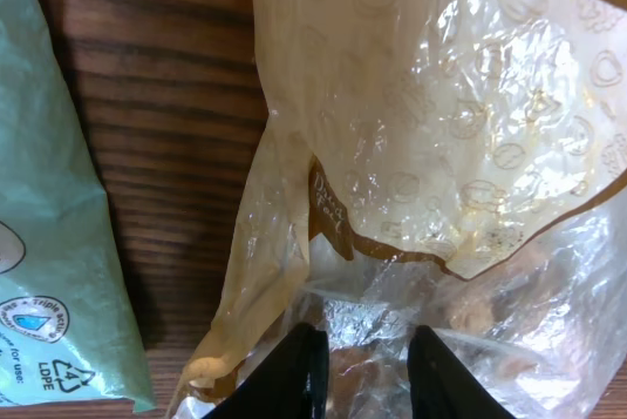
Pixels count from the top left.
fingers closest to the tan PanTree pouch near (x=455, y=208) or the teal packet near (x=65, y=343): The tan PanTree pouch
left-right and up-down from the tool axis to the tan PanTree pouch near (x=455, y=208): 2.5 cm to the right, 2.8 cm up
